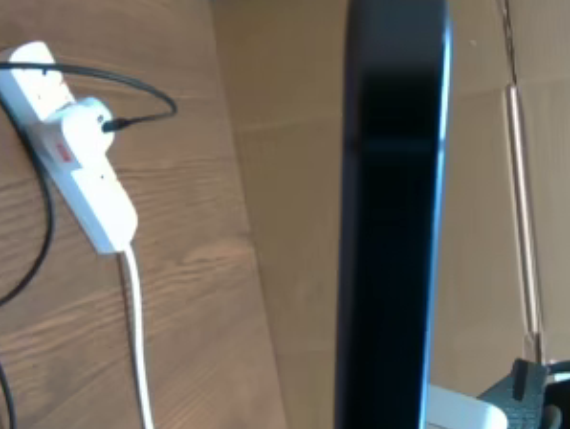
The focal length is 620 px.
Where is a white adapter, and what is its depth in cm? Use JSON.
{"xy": [60, 123], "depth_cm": 52.7}
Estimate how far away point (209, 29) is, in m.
0.96
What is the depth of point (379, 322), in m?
0.06
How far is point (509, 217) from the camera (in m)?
0.95
